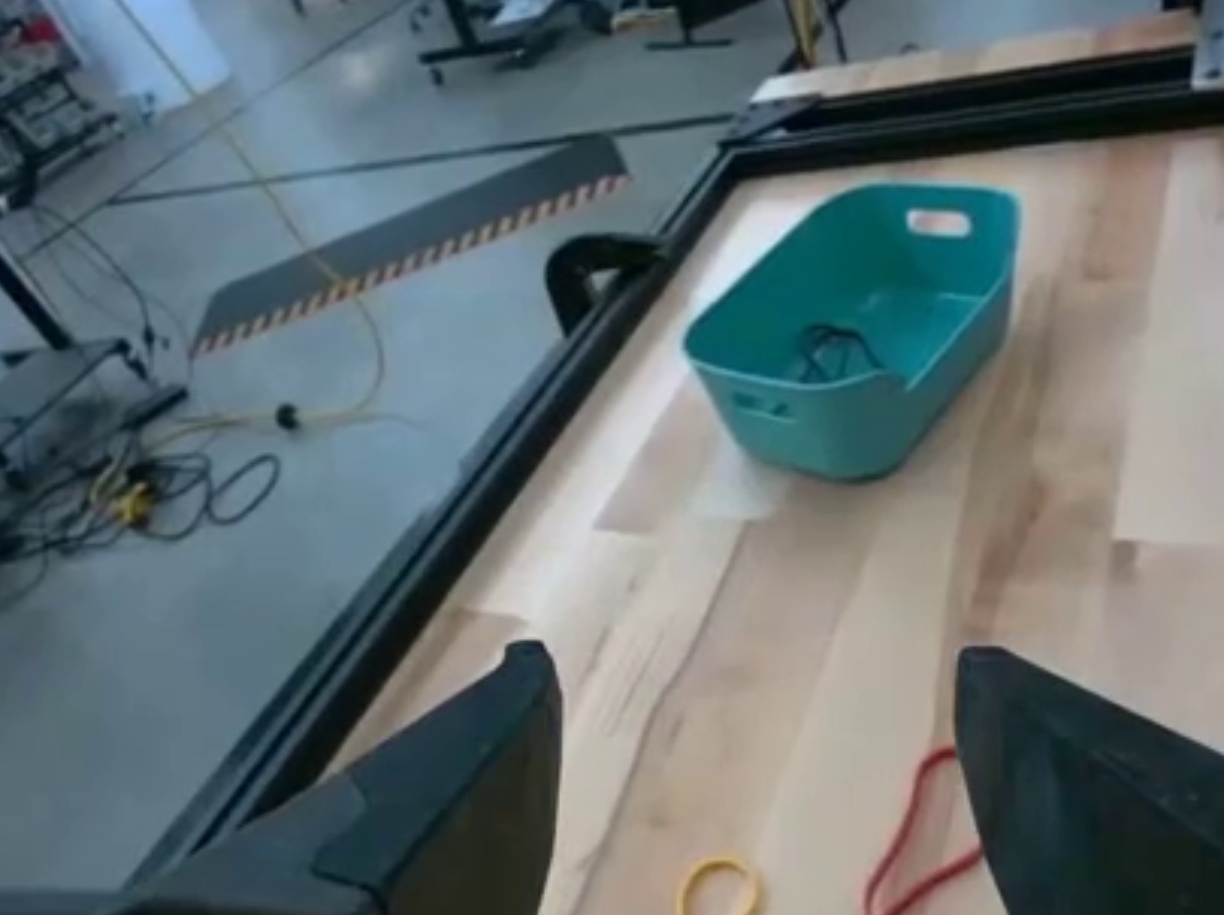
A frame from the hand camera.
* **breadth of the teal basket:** 16.7 centimeters
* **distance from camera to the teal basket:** 49.3 centimeters
